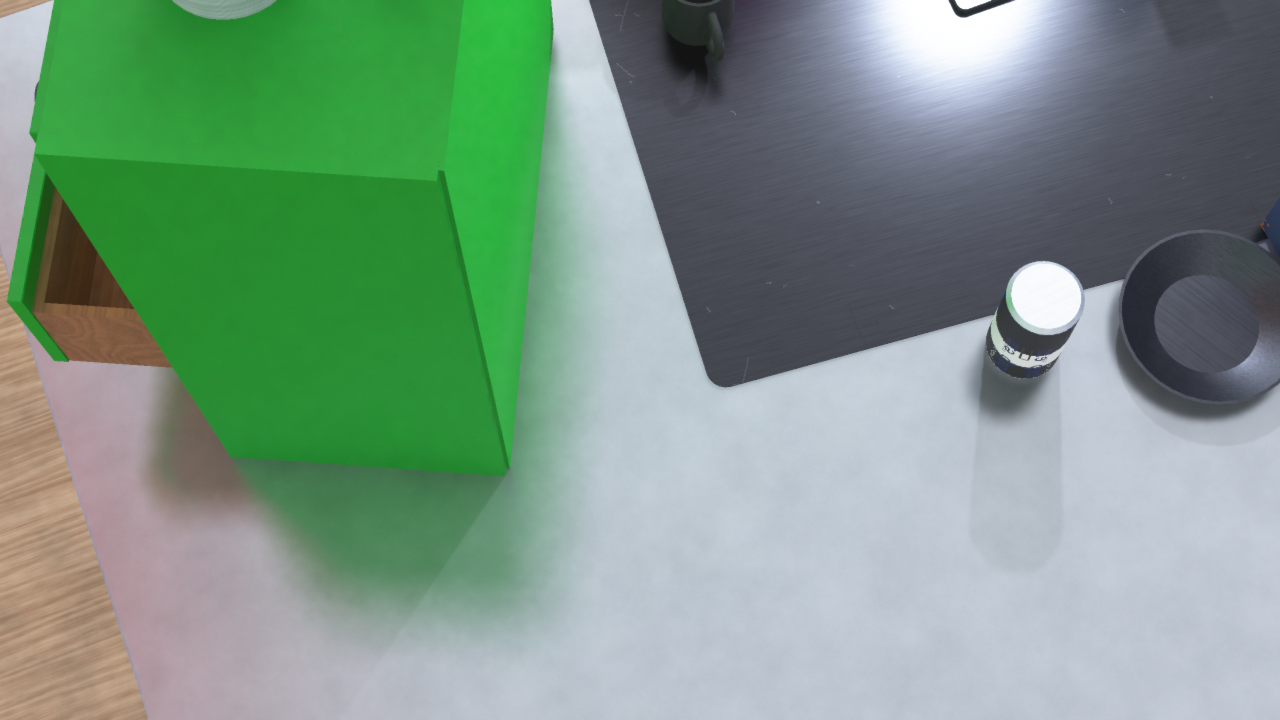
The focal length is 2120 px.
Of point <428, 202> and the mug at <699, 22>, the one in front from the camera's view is point <428, 202>.
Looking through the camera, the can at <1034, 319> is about one hundred seventy-seven centimetres away.
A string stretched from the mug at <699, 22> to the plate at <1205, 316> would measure fifty-three centimetres.
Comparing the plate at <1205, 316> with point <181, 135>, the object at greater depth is the plate at <1205, 316>.
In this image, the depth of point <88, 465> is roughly one hundred eighty-six centimetres.
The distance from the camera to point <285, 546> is one hundred eighty-three centimetres.
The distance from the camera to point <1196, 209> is one hundred ninety-three centimetres.
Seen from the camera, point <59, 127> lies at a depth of one hundred twenty-seven centimetres.
